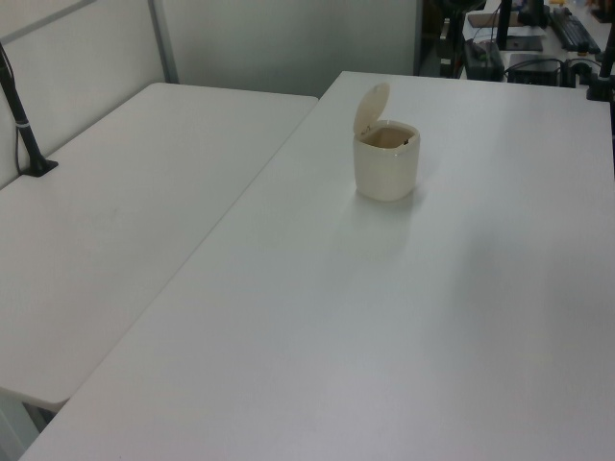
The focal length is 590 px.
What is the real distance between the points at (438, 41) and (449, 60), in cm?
7.0
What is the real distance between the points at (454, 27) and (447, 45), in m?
0.03
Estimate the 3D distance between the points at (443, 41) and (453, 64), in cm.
8.2
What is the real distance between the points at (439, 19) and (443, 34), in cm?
4.0
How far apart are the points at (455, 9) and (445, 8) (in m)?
0.01
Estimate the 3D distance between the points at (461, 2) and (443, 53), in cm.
9.0
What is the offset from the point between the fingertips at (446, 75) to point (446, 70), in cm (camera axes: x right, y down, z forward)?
-0.4, -0.4, -1.9
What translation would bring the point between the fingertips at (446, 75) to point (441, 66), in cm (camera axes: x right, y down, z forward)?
-1.2, -1.2, -1.4
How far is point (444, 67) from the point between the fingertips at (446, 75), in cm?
2.5
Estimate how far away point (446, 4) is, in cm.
93.8
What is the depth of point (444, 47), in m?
0.97
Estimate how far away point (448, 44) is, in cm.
95.4
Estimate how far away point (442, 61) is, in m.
1.02
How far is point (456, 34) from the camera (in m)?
0.98
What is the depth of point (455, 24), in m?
0.97
